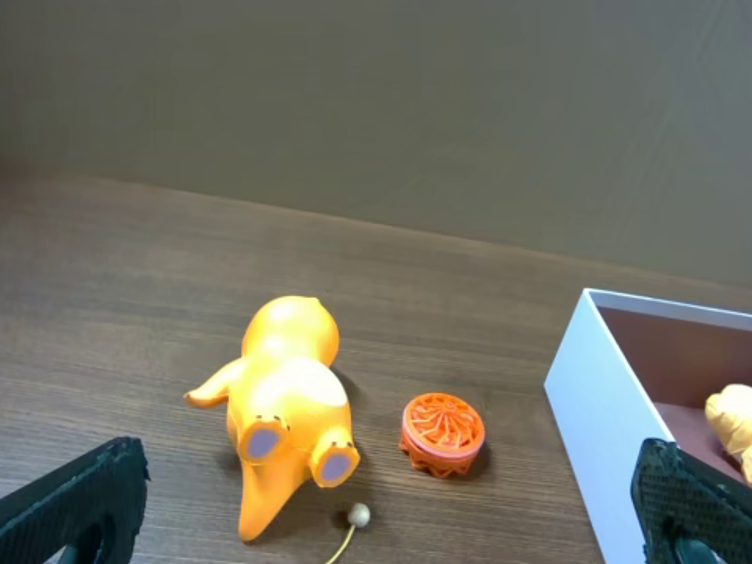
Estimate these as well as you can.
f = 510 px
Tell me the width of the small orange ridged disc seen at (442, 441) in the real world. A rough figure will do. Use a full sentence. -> To grasp the small orange ridged disc seen at (442, 441), the gripper must open about 5 centimeters.
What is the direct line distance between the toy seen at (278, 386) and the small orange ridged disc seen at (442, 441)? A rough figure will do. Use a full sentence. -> Taking depth into account, the toy seen at (278, 386) and the small orange ridged disc seen at (442, 441) are 11 centimeters apart.
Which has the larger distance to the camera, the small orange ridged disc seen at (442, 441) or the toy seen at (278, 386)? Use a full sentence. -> Measured from the camera, the farther of the small orange ridged disc seen at (442, 441) and the toy seen at (278, 386) is the small orange ridged disc.
